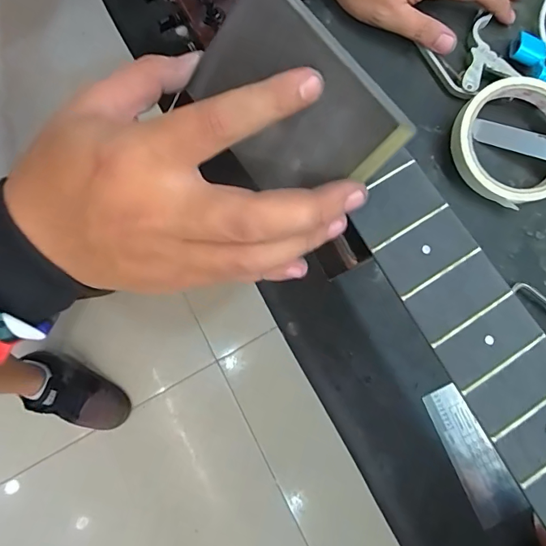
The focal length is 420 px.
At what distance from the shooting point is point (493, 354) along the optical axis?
19.2 centimetres

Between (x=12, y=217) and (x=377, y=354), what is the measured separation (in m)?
0.236

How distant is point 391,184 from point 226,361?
2.933ft

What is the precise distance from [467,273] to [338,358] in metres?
0.129

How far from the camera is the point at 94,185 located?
17.4 centimetres

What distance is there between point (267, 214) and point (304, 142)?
0.042 metres

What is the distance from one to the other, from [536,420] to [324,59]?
184 mm

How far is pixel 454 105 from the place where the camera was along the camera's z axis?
1.016 ft

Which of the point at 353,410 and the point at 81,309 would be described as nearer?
the point at 353,410

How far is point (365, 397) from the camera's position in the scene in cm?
29.7

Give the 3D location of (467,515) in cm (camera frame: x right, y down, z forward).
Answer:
(13.1, 16.0, 29.2)

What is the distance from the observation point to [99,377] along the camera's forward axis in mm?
1035

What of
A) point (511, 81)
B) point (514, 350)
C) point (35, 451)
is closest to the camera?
point (514, 350)

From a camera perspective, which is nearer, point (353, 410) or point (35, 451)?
point (353, 410)

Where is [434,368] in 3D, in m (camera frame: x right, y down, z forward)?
(0.116, 0.066, 0.299)

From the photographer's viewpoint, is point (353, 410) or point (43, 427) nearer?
point (353, 410)

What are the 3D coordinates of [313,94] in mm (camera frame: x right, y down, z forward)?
(17, -76, 166)

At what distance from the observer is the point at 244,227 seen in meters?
0.166

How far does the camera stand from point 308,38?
167 millimetres

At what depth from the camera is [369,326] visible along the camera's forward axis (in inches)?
11.96

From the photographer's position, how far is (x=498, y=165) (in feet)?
1.027

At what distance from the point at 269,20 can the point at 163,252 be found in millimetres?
113

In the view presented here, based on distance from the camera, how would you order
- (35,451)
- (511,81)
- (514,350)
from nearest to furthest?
(514,350), (511,81), (35,451)
